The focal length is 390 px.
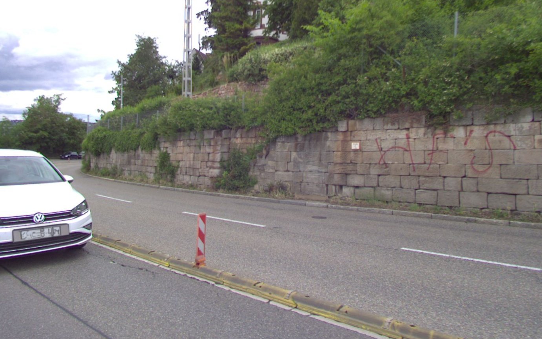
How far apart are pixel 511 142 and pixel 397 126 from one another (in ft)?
7.91

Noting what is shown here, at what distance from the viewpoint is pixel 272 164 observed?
504 inches

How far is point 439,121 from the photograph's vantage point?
944 cm

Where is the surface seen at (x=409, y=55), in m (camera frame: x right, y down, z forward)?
(3.80, -3.07, 10.98)

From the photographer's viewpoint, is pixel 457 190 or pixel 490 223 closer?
pixel 490 223

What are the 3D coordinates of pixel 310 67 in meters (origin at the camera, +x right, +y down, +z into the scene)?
(1.18, -2.97, 11.69)

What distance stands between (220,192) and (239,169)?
1152 millimetres

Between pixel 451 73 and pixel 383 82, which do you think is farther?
pixel 383 82

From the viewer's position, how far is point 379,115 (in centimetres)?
1038

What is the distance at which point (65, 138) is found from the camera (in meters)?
70.6

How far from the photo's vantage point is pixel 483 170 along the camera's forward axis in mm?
8969

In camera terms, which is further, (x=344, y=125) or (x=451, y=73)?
(x=344, y=125)

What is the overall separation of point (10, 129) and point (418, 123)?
72.7 meters

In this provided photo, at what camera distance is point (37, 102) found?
75.0m

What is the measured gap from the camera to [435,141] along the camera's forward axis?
951cm

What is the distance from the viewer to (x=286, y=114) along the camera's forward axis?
482 inches

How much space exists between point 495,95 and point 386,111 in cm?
236

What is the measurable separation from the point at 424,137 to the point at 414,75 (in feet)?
5.22

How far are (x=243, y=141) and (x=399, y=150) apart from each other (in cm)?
604

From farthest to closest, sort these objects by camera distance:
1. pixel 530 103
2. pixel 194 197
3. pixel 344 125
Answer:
pixel 194 197, pixel 344 125, pixel 530 103

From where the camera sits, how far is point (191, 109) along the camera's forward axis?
1639 centimetres

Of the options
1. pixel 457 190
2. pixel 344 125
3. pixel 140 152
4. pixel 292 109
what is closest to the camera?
pixel 457 190

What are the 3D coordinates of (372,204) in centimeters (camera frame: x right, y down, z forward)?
(258, 86, 1034)
